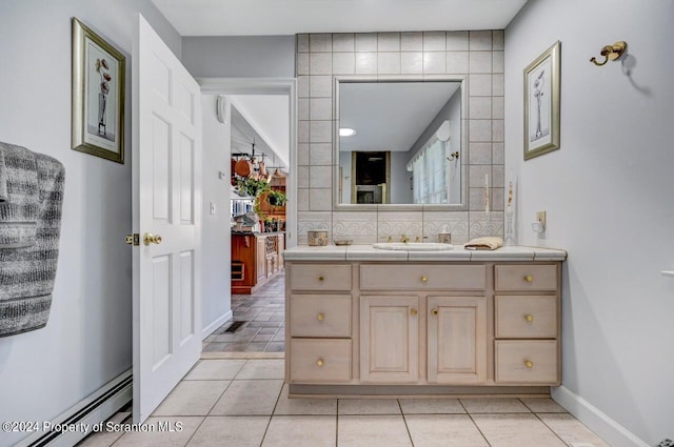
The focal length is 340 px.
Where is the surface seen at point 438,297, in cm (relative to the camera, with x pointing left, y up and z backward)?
(-54, -39, -182)

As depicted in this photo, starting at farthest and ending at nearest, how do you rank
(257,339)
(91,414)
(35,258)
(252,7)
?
(257,339), (252,7), (91,414), (35,258)

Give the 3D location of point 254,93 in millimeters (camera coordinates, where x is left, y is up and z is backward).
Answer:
(615, 972, -2557)

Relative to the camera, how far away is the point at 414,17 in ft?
7.35

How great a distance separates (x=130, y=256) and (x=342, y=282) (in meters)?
1.21

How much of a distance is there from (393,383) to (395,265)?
0.63m

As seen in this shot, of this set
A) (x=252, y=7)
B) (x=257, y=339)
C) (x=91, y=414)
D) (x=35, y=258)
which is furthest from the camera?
(x=257, y=339)

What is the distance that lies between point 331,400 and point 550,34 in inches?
92.7

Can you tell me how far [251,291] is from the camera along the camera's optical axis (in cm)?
486

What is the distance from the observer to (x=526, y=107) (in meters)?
2.11

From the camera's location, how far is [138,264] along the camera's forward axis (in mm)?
1613

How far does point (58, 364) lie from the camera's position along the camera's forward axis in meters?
1.42

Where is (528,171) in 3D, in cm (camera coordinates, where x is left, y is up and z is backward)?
(-118, 32, -212)

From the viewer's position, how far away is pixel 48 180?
126 centimetres

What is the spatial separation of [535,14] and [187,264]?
103 inches

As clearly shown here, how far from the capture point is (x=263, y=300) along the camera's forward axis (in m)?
4.49

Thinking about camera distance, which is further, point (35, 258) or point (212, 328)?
point (212, 328)

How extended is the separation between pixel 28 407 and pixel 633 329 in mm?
2369

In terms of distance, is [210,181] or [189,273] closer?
[189,273]

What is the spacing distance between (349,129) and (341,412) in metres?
1.77

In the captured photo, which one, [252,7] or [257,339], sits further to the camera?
[257,339]

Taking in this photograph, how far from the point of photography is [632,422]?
1.39m

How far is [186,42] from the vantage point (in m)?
2.50
